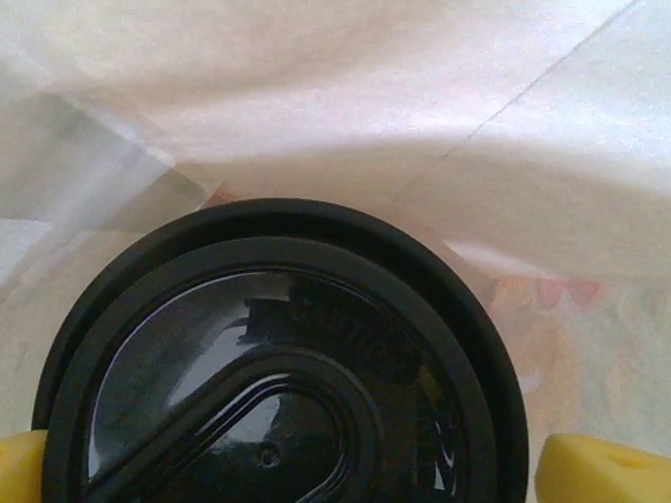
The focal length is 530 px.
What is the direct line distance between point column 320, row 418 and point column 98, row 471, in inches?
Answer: Around 1.4 inches, point to point.
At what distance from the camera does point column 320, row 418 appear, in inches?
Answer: 3.3 inches from the camera.
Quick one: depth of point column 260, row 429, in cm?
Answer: Its depth is about 8.2 centimetres.
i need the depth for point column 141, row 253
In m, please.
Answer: Depth: 0.096 metres.
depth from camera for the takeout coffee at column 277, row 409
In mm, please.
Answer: 83 millimetres from the camera.
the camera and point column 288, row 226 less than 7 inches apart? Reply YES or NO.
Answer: YES.
